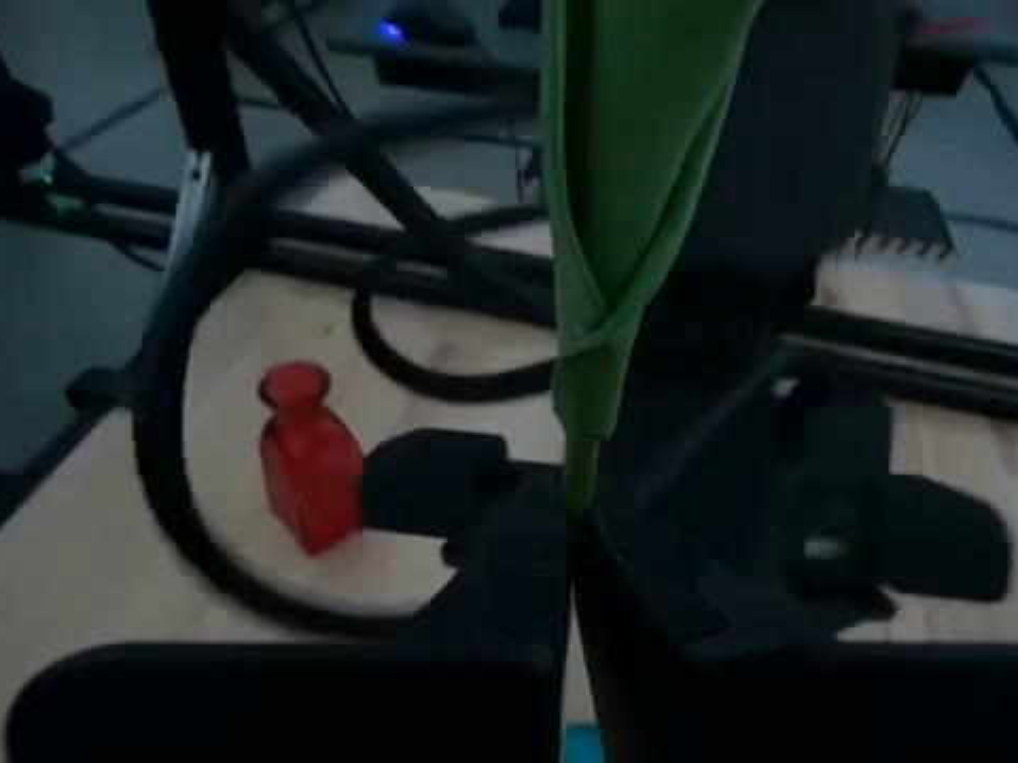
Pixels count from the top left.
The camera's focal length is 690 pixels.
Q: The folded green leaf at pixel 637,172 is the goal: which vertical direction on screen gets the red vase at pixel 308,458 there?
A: up
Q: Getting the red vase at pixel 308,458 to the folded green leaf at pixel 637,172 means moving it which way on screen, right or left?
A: right
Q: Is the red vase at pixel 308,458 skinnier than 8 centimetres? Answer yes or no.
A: yes
